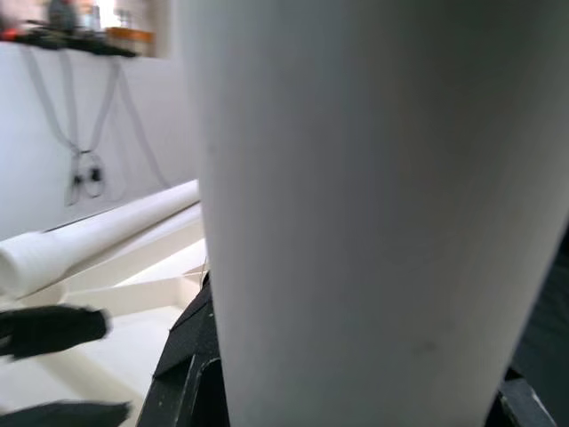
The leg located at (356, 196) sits 44 mm from the camera.
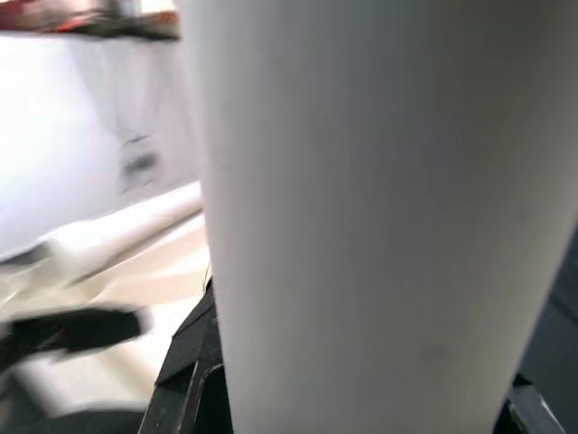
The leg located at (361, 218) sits 43 mm from the camera.
